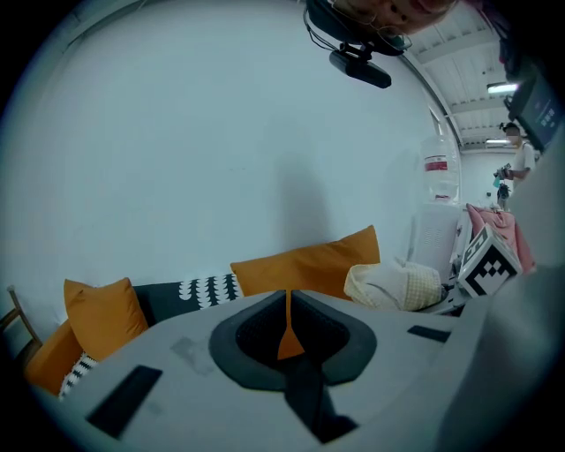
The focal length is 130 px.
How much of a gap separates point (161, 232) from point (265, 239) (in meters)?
0.353

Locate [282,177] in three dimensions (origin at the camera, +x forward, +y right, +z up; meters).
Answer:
(0.446, -0.008, 0.164)

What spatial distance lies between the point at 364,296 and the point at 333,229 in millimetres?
352

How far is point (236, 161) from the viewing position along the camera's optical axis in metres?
0.394

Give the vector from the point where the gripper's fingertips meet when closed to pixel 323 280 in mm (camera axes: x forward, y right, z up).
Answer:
(242, 103, -103)

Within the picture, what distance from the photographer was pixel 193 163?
355 millimetres

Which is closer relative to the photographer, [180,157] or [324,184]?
[180,157]

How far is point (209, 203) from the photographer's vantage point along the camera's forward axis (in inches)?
15.18

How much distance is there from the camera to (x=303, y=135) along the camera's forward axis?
0.451m

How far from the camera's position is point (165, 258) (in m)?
0.354

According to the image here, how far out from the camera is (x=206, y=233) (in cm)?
39.0

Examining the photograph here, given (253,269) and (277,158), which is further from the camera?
(277,158)

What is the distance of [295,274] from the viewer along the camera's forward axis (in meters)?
0.346

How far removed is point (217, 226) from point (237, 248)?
0.096 meters

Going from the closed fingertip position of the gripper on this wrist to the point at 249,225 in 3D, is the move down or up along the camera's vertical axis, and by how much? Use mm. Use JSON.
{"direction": "up", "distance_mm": 52}

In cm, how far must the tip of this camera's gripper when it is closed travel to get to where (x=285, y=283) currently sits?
25.0

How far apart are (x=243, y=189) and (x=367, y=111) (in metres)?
0.807

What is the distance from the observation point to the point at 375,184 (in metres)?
0.599

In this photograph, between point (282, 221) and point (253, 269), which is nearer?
point (253, 269)

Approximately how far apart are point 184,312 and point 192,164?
48.2 centimetres

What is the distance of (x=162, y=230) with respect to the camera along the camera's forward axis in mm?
349

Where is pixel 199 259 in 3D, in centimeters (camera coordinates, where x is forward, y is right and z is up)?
(39.0, -27.8, -11.5)

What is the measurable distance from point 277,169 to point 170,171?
0.357m

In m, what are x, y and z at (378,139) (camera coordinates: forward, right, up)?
(0.579, 0.527, 0.484)

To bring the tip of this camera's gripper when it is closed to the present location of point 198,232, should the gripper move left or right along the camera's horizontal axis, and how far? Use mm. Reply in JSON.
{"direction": "left", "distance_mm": 283}
